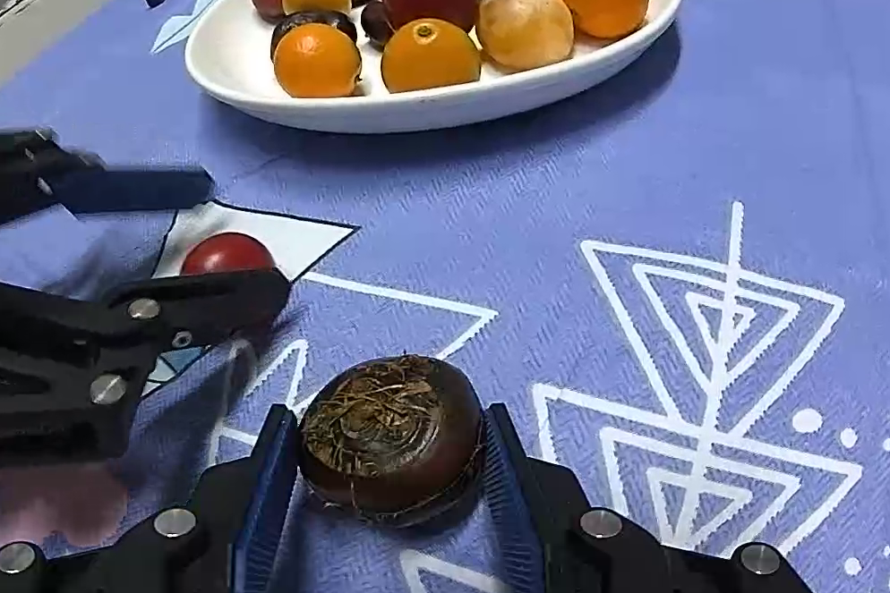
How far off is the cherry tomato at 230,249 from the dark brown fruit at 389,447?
9.0 cm or so.
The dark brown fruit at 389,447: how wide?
About 3.8 cm across.
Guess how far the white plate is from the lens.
The white plate sits about 26.5 cm away.
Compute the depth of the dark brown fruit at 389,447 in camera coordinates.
It's 10.5 cm away.
